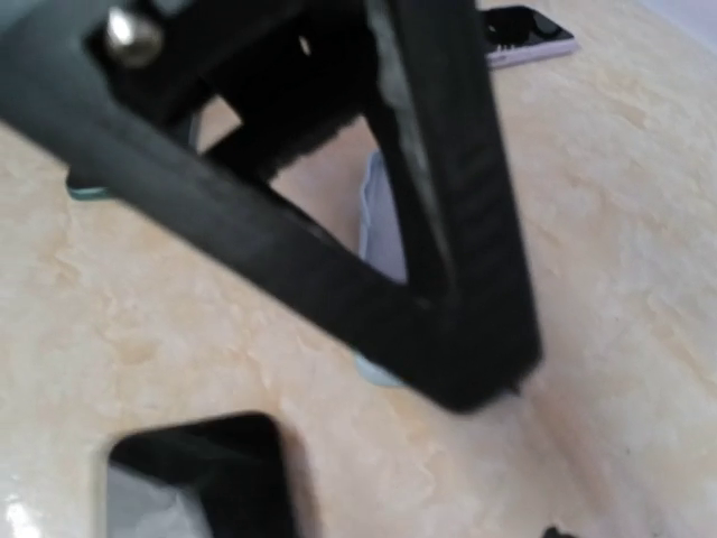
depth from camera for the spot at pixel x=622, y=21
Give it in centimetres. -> 50.5
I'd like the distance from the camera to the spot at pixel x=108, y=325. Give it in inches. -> 9.9
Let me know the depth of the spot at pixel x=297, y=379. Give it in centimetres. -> 24.0
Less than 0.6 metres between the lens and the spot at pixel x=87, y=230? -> yes
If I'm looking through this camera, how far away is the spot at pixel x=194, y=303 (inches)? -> 10.4
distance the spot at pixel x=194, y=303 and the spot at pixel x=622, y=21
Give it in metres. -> 0.491
